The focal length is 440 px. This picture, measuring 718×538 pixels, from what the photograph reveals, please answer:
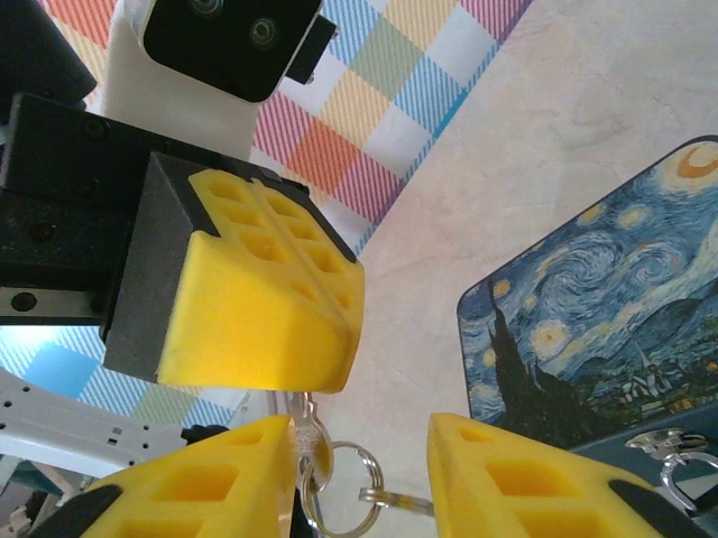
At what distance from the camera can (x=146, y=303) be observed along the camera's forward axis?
0.333 ft

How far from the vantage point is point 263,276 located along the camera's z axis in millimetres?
90

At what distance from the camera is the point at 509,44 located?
61.6 cm

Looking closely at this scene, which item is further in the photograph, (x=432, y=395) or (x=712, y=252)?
(x=432, y=395)

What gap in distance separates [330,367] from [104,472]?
41.9 centimetres

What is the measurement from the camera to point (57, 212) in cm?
11.7

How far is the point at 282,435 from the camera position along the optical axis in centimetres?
8.0

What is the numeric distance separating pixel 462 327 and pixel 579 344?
88 mm

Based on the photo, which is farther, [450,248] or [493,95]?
[493,95]

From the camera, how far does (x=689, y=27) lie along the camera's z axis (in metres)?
0.36

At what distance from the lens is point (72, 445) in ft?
1.29

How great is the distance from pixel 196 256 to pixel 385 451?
382 millimetres

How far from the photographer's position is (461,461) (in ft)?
0.23

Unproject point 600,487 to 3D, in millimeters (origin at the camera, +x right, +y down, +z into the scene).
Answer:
(35, 30, 61)

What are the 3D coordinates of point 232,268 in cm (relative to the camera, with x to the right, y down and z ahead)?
(-2.4, 0.0, 8.8)

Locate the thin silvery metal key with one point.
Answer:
(393, 501)

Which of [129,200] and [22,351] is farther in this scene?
[22,351]

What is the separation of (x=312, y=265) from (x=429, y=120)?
669 mm
